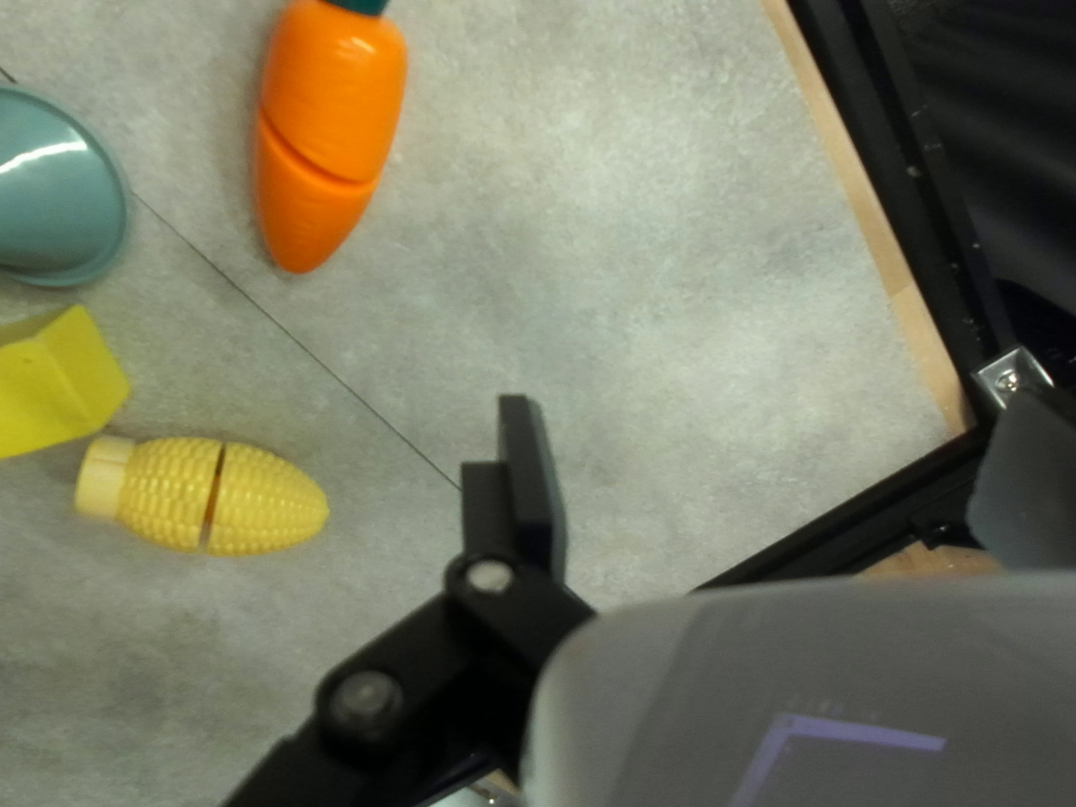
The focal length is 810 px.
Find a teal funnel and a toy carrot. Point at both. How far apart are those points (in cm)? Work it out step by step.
Teal funnel: pixel (28, 196), depth ≈ 19.9 cm
Toy carrot: pixel (329, 121), depth ≈ 18.9 cm
Offset across the image ≈ 7.8 cm
Depth offset = 19.9 − 18.9 = 1.0 cm
Distance = √(offset across the image² + depth offset²) = √(7.8² + 1.0²) = 7.9 cm
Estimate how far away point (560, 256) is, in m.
0.252
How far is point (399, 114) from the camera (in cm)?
22.2
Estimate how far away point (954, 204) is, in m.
0.261
